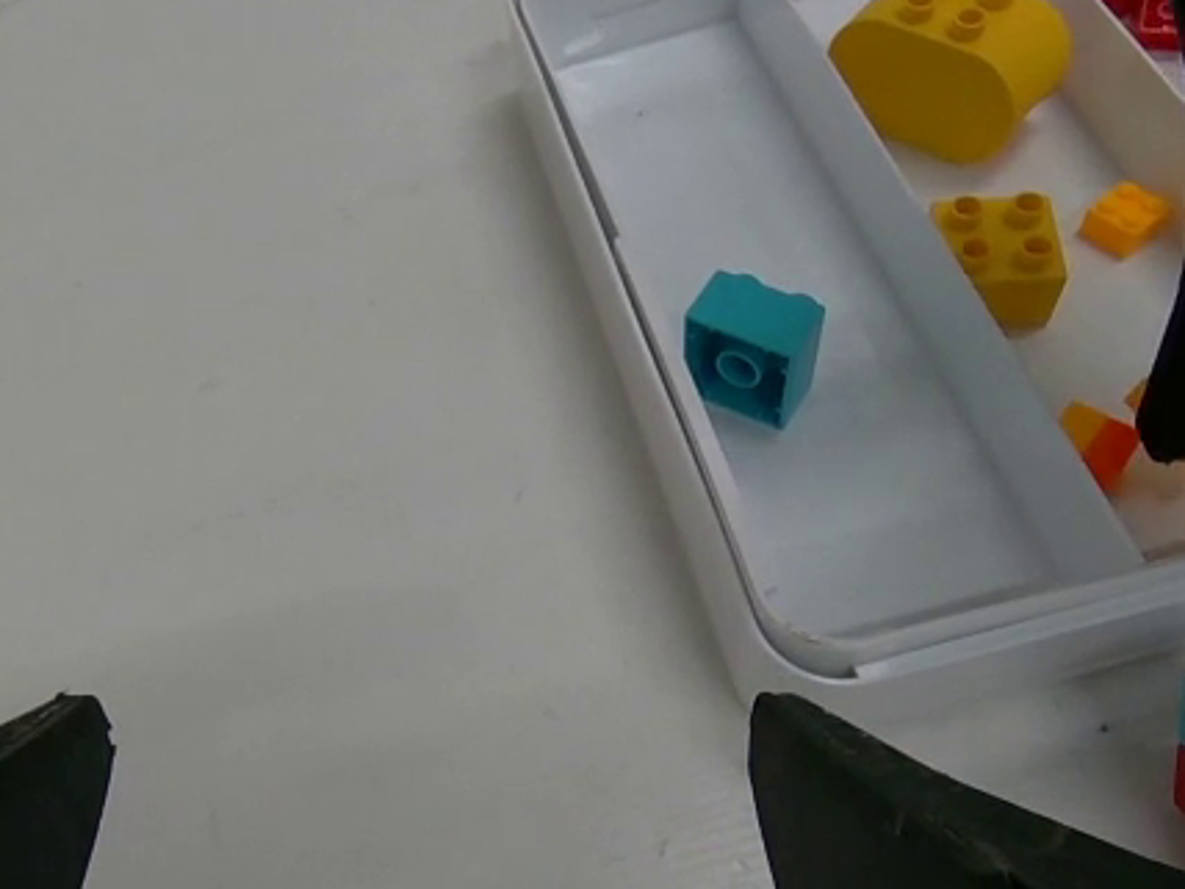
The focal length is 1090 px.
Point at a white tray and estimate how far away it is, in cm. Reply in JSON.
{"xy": [906, 549], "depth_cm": 27.9}
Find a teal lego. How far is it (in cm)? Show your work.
Pixel: (751, 336)
Endpoints: (687, 323), (812, 369)
Size in pixels = sqrt((812 - 687)**2 + (369 - 323)**2) = 133 px
Real size ~ 3.5 cm
Depth = focal length * real size / size in pixels = 1090 * 3.5 / 133 = 28.7 cm
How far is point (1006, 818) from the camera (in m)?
0.096
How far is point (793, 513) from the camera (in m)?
0.289
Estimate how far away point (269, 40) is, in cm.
42.9
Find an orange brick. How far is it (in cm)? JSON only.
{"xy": [1128, 217], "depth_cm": 30.4}
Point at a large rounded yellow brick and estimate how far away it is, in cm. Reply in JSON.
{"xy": [948, 56], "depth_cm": 31.2}
